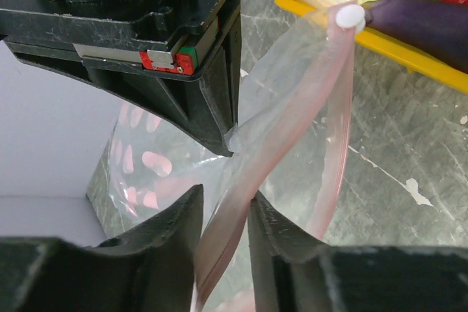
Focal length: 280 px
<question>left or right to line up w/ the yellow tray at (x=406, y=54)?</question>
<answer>right</answer>
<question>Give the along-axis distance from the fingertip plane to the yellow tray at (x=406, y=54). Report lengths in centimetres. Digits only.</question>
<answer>15.3</answer>
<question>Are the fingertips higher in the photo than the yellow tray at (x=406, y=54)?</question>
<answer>no</answer>
